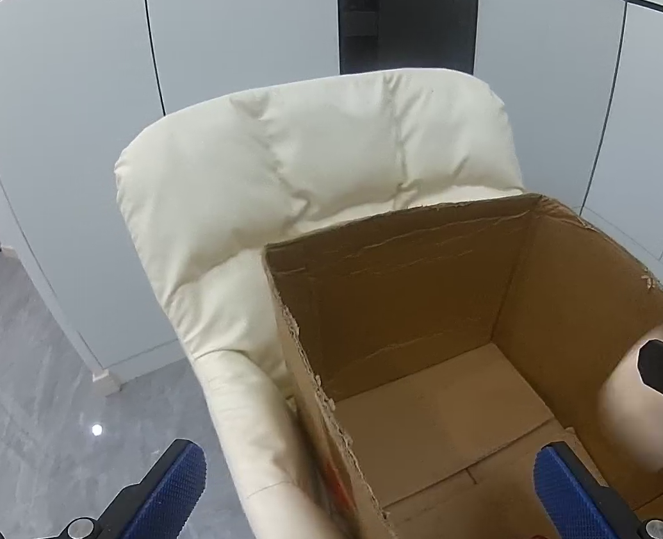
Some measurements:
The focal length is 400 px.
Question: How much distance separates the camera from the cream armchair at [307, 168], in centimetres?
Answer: approx. 44.3 centimetres

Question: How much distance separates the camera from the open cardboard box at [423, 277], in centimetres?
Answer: approx. 36.2 centimetres

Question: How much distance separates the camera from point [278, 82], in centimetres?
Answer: approx. 75.6 centimetres

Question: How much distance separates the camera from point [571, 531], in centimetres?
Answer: approx. 6.5 centimetres

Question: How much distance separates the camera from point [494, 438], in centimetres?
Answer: approx. 36.3 centimetres

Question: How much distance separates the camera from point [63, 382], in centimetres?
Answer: approx. 99.6 centimetres

